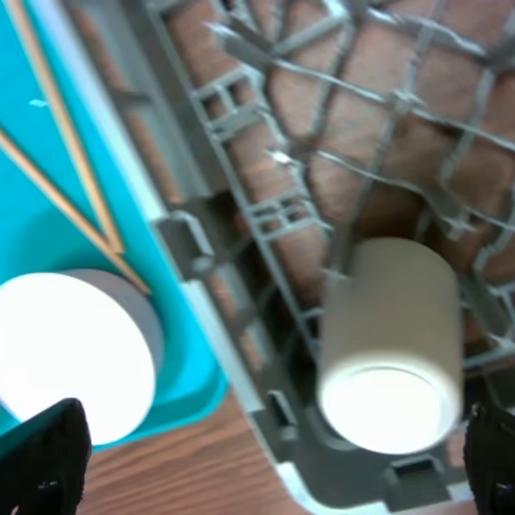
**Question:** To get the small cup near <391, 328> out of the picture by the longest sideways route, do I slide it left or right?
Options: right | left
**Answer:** left

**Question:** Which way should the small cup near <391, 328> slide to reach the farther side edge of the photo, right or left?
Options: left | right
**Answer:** left

